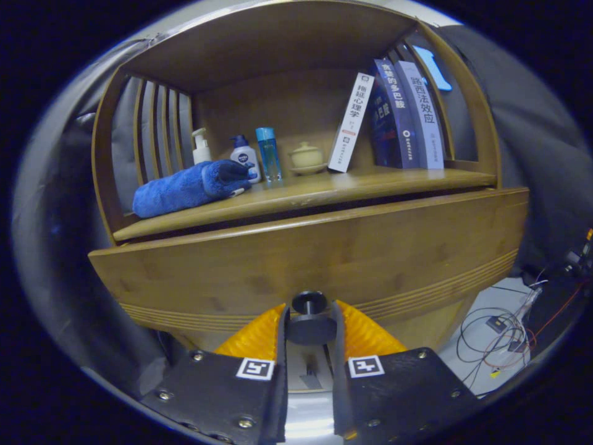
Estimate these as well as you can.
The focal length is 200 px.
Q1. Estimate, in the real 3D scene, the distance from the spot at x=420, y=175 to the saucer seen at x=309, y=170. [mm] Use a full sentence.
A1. In the real scene, the spot at x=420, y=175 and the saucer seen at x=309, y=170 are separated by 242mm, point to point.

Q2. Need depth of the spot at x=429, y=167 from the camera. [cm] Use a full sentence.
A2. From the lens, the spot at x=429, y=167 is about 26.4cm away.

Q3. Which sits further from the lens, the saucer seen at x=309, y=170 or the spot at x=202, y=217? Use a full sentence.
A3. As for the spot at x=202, y=217 and the saucer seen at x=309, y=170, the farther away is the saucer seen at x=309, y=170.

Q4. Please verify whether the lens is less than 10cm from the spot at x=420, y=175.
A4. No.

